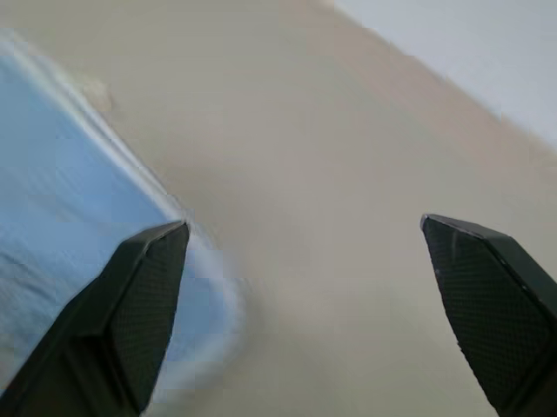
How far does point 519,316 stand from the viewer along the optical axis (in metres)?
0.063

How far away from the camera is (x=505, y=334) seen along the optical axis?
0.067 meters

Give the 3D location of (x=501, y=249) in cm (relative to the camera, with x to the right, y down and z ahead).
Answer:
(4.8, 0.9, 7.1)

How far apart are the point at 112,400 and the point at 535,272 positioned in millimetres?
84

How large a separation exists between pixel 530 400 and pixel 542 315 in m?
0.016

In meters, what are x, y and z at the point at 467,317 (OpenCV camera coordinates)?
(0.045, 0.025, 0.079)

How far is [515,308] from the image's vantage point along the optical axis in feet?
0.210

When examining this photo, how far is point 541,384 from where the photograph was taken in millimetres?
62

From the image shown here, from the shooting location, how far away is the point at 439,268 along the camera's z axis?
0.306 ft

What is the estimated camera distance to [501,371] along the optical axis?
0.222ft

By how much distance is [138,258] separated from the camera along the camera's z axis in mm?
70

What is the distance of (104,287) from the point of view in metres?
0.063

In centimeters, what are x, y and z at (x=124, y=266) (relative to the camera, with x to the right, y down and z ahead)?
(-3.0, 1.2, 6.8)

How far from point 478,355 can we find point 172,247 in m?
0.076

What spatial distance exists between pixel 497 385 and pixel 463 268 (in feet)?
0.082

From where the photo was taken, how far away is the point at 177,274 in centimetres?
9.4
